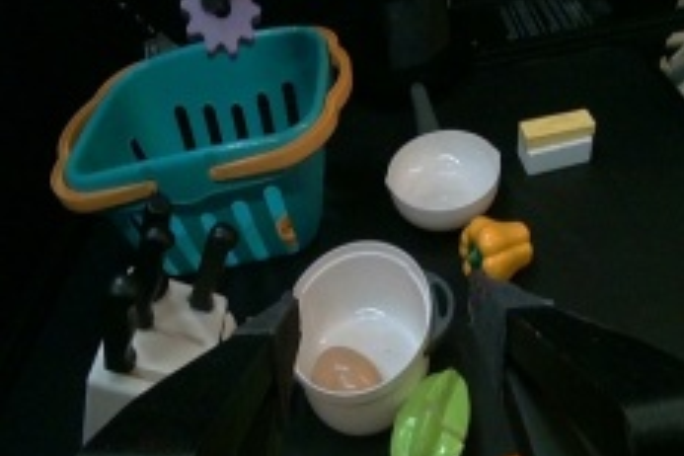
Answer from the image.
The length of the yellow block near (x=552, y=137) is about 0.077 metres.
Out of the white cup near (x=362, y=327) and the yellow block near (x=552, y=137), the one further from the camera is the yellow block.
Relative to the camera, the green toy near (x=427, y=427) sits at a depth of 0.314 metres.
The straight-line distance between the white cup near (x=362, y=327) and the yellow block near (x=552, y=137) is 0.257 metres.
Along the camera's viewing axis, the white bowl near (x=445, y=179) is 0.514 metres out.
